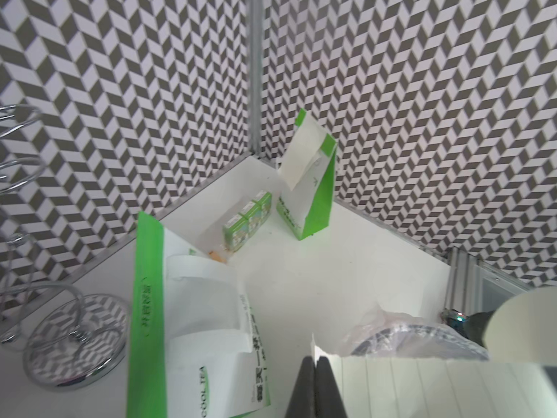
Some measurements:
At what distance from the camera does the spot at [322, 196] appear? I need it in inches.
Depth: 21.4in.
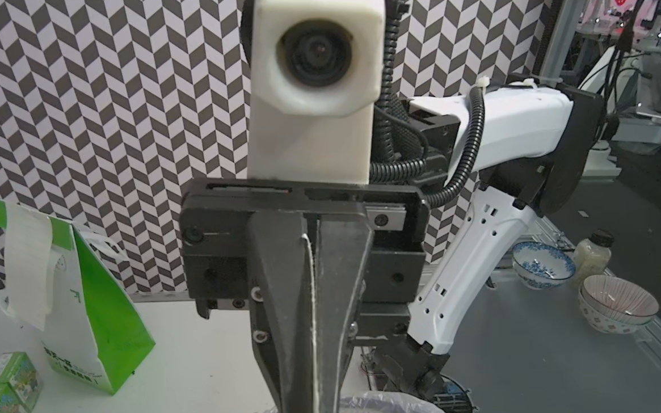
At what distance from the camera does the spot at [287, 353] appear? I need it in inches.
Depth: 4.0in.
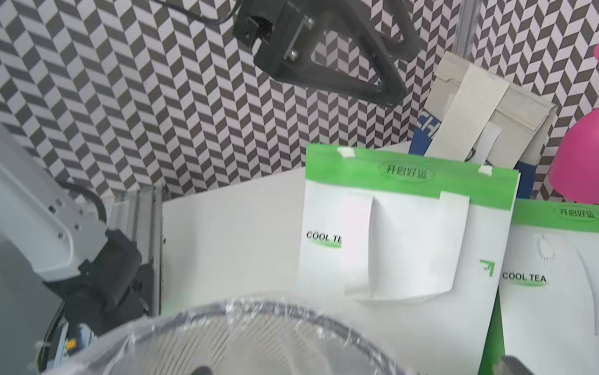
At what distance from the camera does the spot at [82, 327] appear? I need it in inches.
Depth: 18.8in.
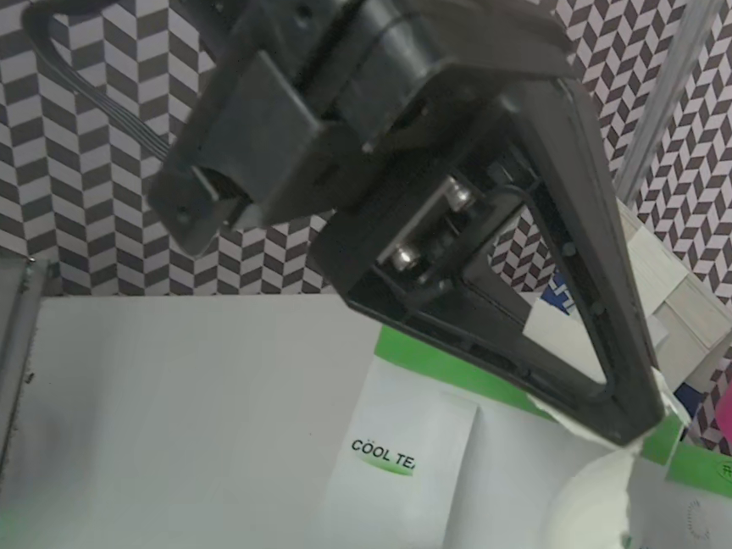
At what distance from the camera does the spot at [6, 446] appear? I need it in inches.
Depth: 22.5in.
